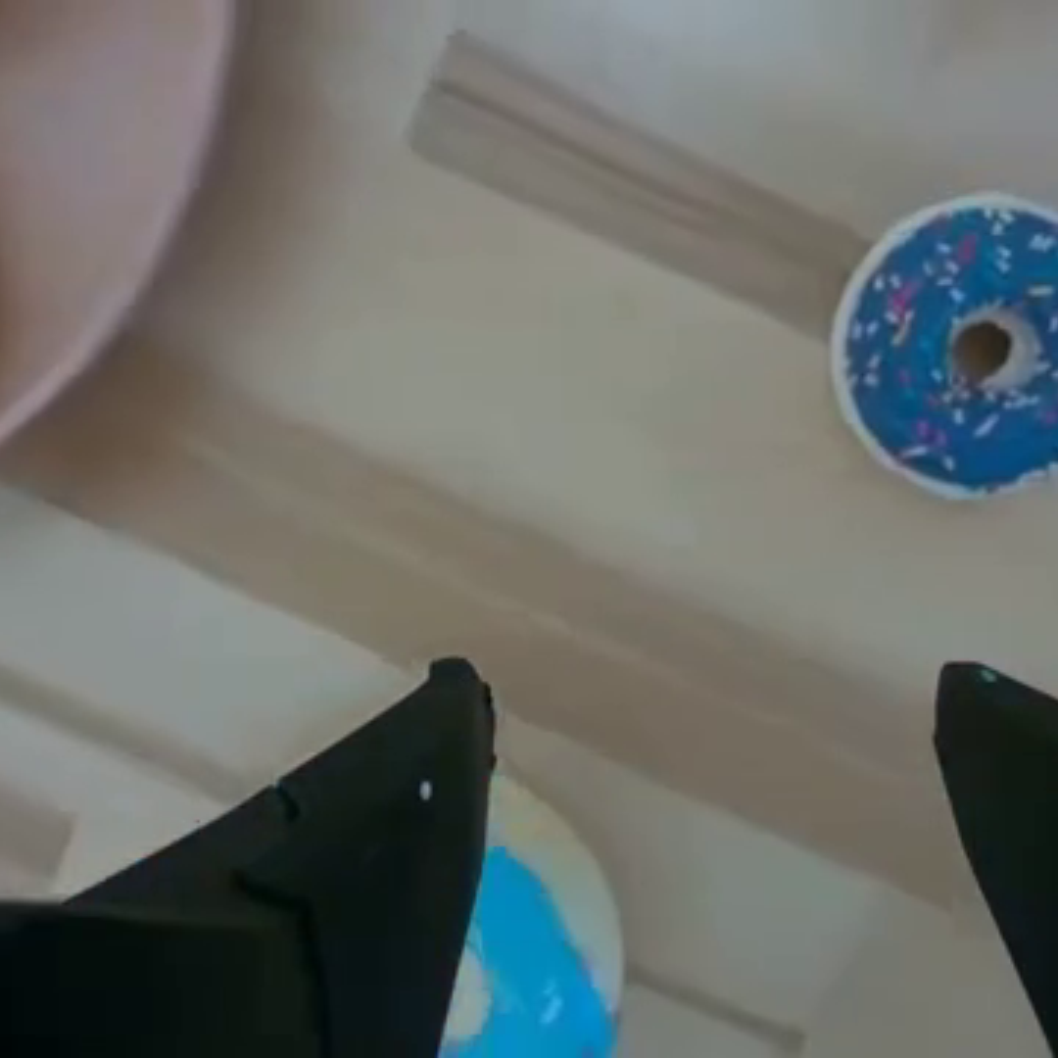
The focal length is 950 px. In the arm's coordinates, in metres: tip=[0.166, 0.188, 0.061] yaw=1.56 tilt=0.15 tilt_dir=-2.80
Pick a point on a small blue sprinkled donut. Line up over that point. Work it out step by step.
Small blue sprinkled donut: at (980, 342)
Spot straight below the gripper: (708, 558)
Gap right in the picture ≈ 0.044 m
Gap up in the picture ≈ 0.038 m
Picture right, in the arm's axes = (cos(yaw), sin(yaw)) = (cos(1.56), sin(1.56)) = (0.011, 1.000)
Picture up, in the arm's axes = (-sin(yaw), cos(yaw)) = (-1.000, 0.011)
Move = gap right · picture right + gap up · picture up = 0.044 · (0.011, 1.000) + 0.038 · (-1.000, 0.011) = (-0.038, 0.044) m
New position = tip + move = (0.166, 0.188) + (-0.038, 0.044) = (0.128, 0.232) m
Length of the move = √((-0.038)² + 0.044²) = 0.058 m
Lined up before the move (within 0.02 m)? 0.058 ≥ 0.02, so no
